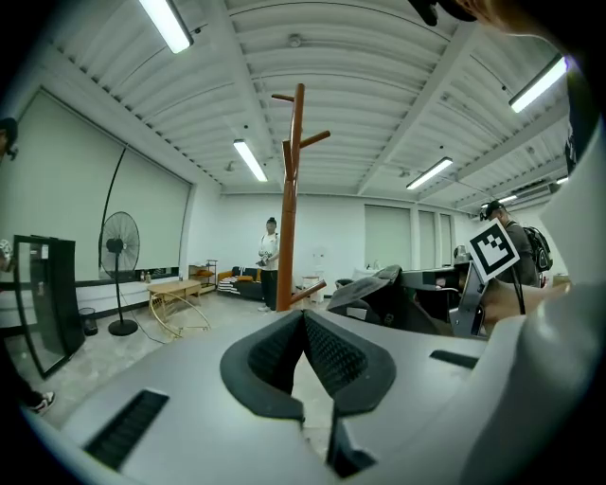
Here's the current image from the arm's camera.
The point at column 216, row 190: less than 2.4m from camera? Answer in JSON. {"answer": false}
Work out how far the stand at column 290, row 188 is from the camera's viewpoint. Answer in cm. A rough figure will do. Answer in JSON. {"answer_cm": 38}
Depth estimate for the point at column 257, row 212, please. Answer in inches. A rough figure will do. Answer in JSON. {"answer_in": 192}
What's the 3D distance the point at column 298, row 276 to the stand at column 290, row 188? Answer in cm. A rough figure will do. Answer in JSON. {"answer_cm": 439}
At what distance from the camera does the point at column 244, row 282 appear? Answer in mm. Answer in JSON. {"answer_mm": 4096}
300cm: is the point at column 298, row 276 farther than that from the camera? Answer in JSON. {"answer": true}
